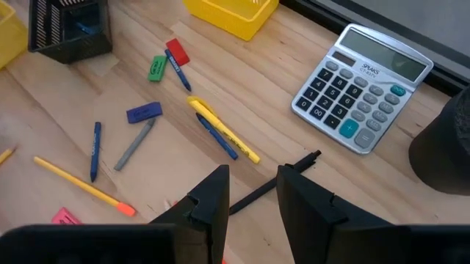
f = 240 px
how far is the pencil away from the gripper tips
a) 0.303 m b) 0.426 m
a) 0.303 m
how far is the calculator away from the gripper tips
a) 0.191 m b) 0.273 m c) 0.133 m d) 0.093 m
b) 0.273 m
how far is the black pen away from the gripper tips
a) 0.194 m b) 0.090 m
a) 0.194 m
